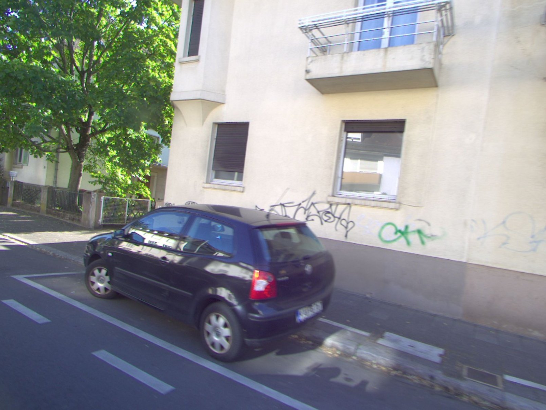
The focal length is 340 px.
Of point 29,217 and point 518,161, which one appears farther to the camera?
point 29,217

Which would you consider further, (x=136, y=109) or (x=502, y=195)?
(x=136, y=109)

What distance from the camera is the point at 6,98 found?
8.43 m

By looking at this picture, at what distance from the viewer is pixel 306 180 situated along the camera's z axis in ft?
23.8

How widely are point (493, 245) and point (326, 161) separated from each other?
11.1 feet

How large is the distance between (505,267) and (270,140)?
520 centimetres

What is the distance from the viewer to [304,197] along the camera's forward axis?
7.26 m

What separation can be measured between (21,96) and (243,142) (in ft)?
18.3

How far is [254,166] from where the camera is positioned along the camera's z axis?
26.3 feet

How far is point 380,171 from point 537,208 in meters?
5.87

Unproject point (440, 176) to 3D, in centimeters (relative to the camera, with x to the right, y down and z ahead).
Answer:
(296, -48, 582)

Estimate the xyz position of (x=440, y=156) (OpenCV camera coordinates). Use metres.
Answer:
(2.96, -0.83, 5.84)

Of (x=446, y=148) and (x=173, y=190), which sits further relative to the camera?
(x=173, y=190)

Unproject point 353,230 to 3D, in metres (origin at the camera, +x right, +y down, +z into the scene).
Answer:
(1.60, 0.49, 6.62)

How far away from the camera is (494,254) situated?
532 centimetres

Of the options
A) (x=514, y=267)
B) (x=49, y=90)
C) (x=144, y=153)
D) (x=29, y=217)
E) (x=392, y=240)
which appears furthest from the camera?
(x=29, y=217)

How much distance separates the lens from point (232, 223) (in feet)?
12.0

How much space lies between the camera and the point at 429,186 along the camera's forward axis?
5.92 metres

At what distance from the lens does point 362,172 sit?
11.3 metres

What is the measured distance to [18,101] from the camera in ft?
33.6

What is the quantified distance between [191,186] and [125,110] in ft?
8.39

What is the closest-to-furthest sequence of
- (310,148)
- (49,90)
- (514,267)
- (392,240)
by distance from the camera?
(514,267) < (392,240) < (310,148) < (49,90)

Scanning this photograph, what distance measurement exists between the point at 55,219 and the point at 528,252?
1397 cm
